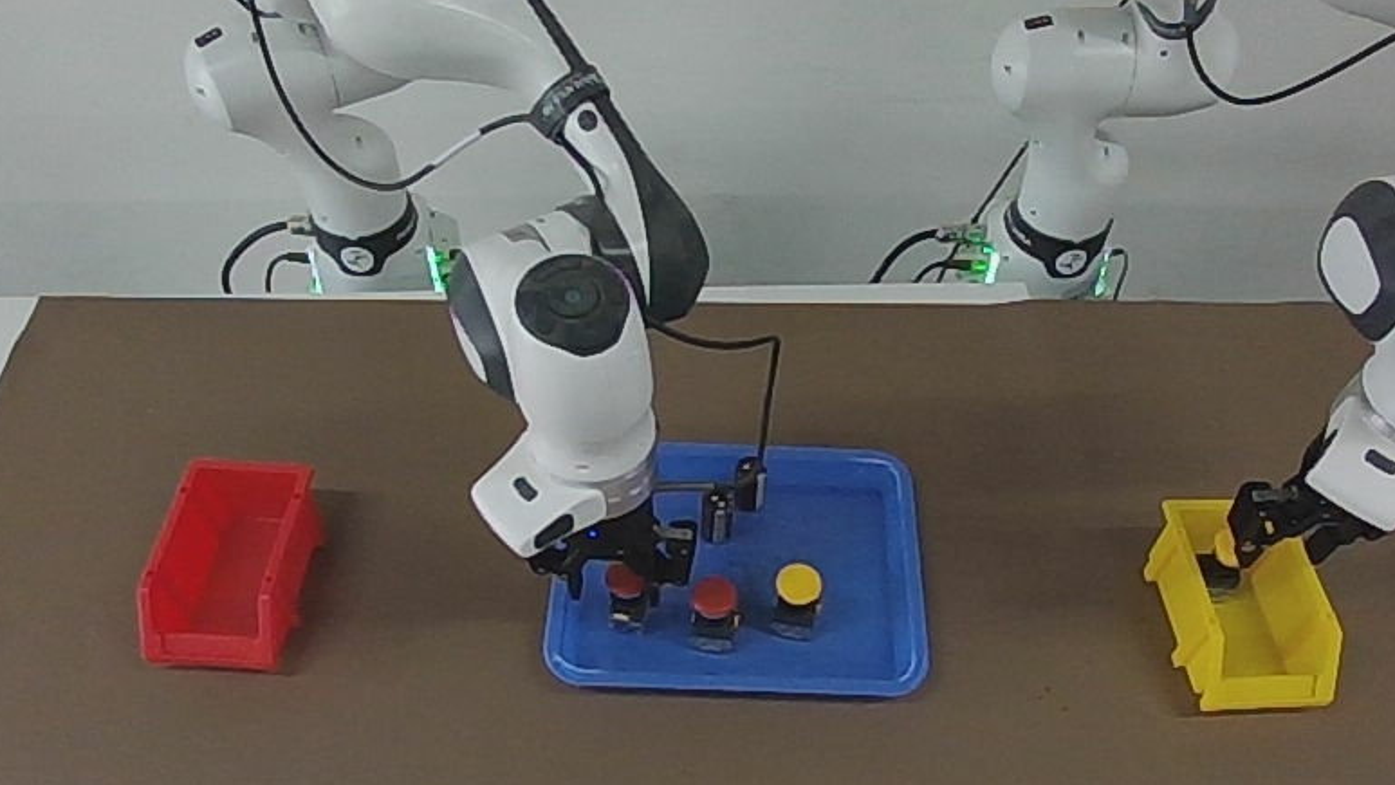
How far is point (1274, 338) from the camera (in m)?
1.223
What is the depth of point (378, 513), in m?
1.067
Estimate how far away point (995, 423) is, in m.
1.146
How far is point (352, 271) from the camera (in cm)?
130.3
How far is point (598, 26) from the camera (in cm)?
163.6
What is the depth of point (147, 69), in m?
1.660
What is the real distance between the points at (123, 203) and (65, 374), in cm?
84.5
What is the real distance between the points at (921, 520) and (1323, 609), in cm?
35.0
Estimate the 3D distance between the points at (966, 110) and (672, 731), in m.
1.262
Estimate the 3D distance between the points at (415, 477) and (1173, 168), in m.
1.459
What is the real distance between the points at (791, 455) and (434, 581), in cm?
36.1
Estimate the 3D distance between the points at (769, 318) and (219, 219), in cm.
114.4
